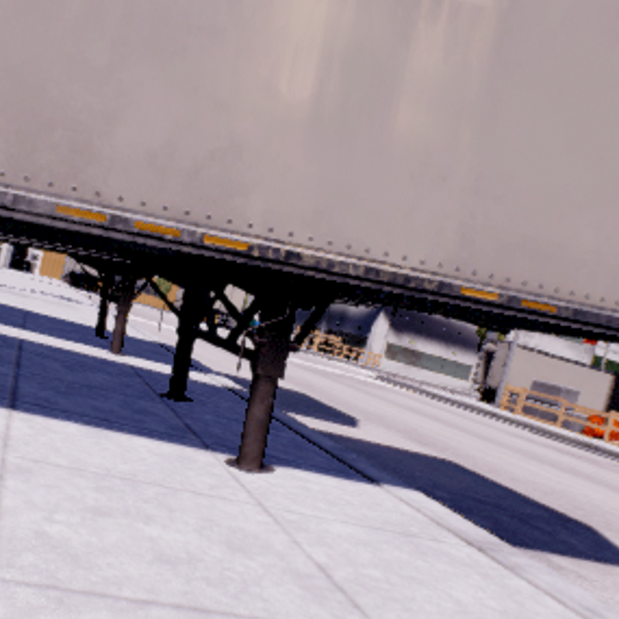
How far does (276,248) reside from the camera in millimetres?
3863

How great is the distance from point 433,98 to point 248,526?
8.73 feet

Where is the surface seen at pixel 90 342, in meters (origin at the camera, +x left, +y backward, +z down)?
(3.10, -9.35, 0.47)

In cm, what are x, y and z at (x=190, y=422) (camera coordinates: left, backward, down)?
(93, -519, 87)

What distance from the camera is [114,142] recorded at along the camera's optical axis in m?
3.51

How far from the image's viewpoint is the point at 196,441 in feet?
14.8

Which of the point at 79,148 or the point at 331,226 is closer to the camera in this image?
the point at 79,148

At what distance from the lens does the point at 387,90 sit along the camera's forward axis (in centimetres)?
409

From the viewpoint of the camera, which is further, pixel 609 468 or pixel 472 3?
pixel 609 468

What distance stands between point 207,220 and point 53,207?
815mm

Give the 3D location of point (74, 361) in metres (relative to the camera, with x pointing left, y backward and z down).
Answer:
(2.41, -6.78, 0.54)

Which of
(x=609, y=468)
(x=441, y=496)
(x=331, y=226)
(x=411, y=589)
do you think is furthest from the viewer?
(x=609, y=468)

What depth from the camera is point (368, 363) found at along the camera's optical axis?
6084 centimetres

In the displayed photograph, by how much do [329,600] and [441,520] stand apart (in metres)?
1.98

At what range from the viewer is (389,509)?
13.8 ft

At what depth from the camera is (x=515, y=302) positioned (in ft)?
14.7

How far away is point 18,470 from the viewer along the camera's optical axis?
2.75 m

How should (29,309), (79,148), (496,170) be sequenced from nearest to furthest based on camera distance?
(79,148), (496,170), (29,309)

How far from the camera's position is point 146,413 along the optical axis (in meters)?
5.00

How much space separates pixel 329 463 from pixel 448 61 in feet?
9.28

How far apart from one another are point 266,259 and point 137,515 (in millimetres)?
1667

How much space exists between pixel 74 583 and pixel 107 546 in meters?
0.35

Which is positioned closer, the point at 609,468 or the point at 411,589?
the point at 411,589
